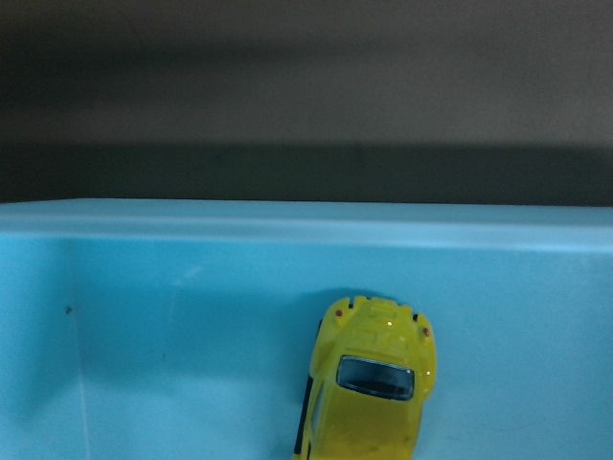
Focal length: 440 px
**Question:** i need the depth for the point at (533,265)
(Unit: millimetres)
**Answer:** 176 millimetres

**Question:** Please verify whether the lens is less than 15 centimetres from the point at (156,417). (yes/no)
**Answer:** no

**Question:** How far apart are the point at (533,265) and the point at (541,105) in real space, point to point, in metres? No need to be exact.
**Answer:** 0.06 metres

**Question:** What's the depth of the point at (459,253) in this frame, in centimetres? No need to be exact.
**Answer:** 18 centimetres

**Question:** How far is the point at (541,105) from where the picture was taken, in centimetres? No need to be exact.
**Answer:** 17 centimetres

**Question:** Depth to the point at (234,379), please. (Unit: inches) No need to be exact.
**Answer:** 8 inches

